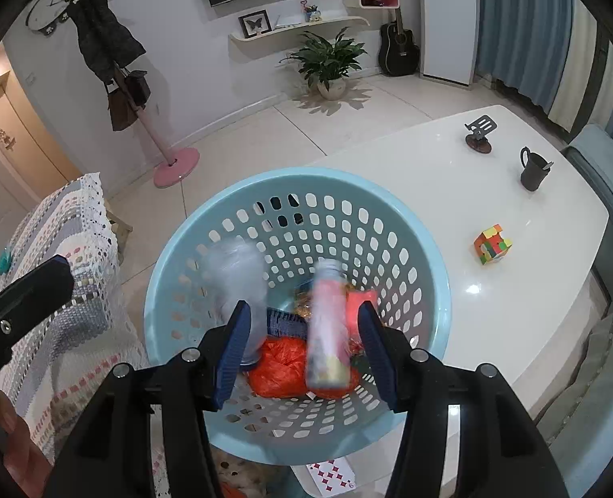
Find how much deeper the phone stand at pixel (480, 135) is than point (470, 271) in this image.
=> 5.3 inches more distance.
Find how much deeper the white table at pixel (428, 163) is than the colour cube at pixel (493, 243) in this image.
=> 7.5 inches more distance.
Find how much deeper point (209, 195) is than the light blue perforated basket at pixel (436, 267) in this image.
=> 42.0 inches more distance.
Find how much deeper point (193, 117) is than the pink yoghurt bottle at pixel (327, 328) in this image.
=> 46.4 inches more distance.
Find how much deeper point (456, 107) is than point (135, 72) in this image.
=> 19.5 inches more distance.
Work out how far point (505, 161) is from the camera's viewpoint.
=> Point (505, 161) sits about 21.2 inches away.
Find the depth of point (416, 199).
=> 20.4 inches, roughly.
